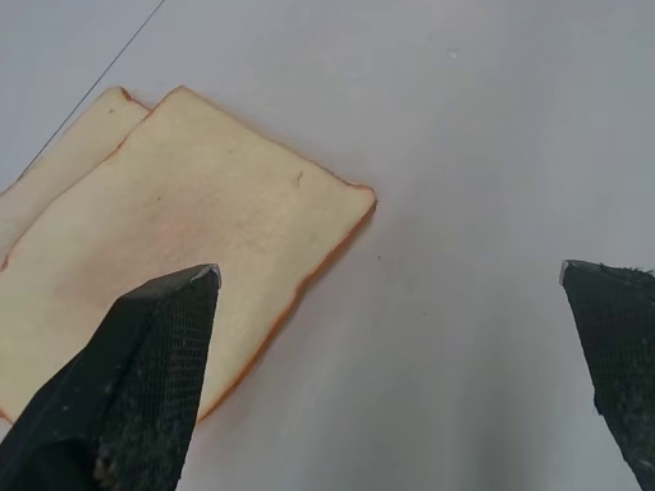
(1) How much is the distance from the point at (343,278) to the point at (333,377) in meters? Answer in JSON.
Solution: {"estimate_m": 0.041}
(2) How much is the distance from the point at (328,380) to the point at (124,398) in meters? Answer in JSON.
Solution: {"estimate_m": 0.140}
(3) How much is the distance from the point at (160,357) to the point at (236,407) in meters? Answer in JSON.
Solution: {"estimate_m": 0.136}
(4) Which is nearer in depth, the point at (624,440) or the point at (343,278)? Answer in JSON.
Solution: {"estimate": "point at (624,440)"}
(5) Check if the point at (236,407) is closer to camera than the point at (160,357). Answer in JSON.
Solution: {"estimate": false}
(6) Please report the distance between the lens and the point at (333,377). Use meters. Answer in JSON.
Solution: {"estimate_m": 0.197}
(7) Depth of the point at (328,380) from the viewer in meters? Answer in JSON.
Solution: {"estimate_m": 0.197}
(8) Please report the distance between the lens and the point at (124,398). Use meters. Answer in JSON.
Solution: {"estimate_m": 0.064}
